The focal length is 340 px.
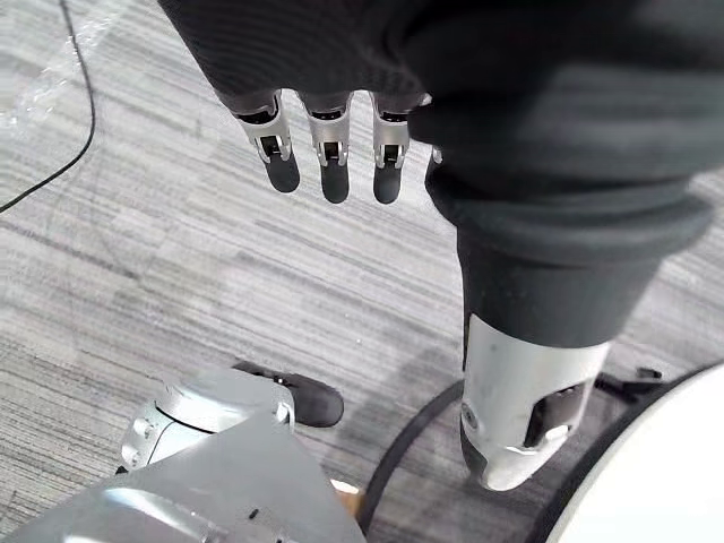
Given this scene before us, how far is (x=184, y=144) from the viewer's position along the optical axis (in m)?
0.616

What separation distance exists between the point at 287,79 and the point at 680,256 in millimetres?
947

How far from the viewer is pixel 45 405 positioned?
1.597 feet

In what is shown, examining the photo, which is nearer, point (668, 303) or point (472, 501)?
point (472, 501)

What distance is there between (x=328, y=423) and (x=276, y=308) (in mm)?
202

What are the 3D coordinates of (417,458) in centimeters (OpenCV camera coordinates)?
(7.4, 27.8, 53.9)

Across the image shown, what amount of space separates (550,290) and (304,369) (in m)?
0.527

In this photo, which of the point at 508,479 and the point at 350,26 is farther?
the point at 508,479

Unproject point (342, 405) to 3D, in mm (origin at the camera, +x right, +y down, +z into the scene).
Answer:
(-46, 195, 541)

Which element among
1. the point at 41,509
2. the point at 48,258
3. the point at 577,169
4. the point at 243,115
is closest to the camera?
the point at 577,169

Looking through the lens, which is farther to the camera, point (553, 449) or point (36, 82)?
point (36, 82)

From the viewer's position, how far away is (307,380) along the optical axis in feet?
1.779

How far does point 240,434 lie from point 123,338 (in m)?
0.428

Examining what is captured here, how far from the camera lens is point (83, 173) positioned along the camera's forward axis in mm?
576

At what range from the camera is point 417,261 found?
632 millimetres

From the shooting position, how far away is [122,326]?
0.528 meters

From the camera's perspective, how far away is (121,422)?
0.495 m

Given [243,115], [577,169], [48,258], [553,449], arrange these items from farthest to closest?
[48,258] → [243,115] → [553,449] → [577,169]

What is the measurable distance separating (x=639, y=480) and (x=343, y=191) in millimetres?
297

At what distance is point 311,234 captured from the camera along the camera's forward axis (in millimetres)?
610

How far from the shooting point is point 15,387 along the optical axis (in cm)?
48.6

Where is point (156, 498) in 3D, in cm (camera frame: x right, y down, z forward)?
(-8.2, 8.3, 13.1)

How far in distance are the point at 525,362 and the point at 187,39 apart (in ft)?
0.356
